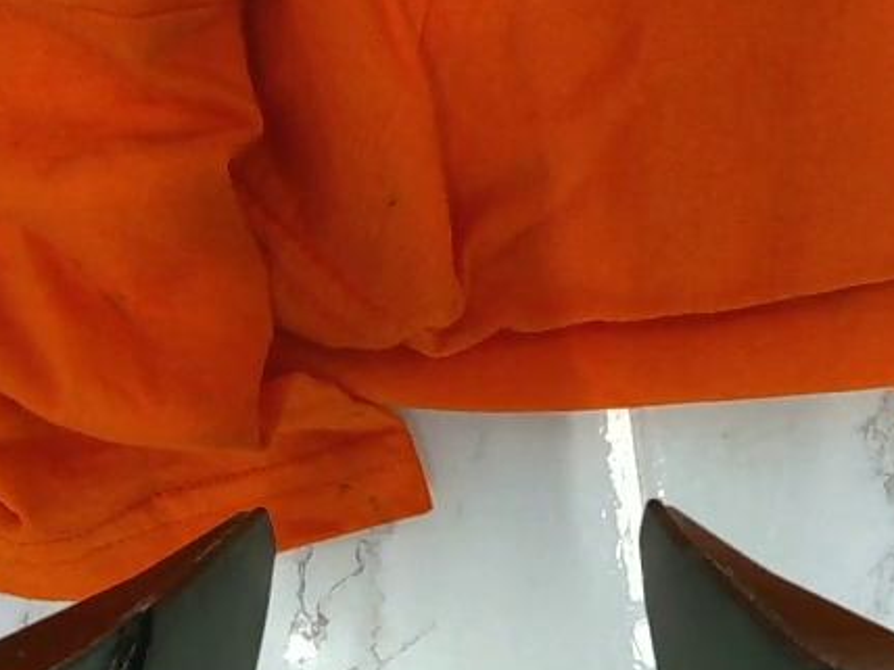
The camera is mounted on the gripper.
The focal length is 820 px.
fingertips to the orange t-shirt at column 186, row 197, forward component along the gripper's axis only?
1.3 in
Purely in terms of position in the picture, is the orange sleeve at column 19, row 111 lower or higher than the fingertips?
higher
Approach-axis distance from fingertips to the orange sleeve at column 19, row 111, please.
1.8 in
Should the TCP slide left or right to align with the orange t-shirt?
left
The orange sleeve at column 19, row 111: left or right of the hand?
left
